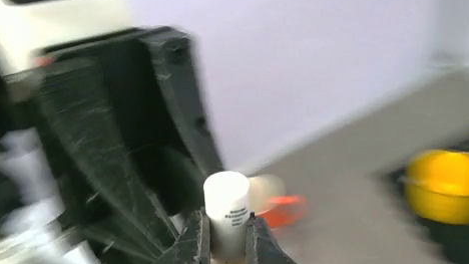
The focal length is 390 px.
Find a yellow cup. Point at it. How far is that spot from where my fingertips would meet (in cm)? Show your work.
Where the fingertips would meet: at (232, 224), depth ≈ 14.9 cm
Yellow cup: at (449, 183), depth ≈ 63.8 cm
Ahead = object depth - fingertip depth = 63.8 - 14.9 = 48.9 cm
Right of the fingertips ≈ 34.6 cm
Down from the fingertips ≈ -0.8 cm
Straight-line distance = sqrt(ahead^2 + right^2 + down^2) = sqrt(48.9^2 + 34.6^2 + (-0.8)^2) = 59.9 cm
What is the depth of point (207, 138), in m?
0.18
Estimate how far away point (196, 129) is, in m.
0.17
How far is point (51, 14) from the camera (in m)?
0.16
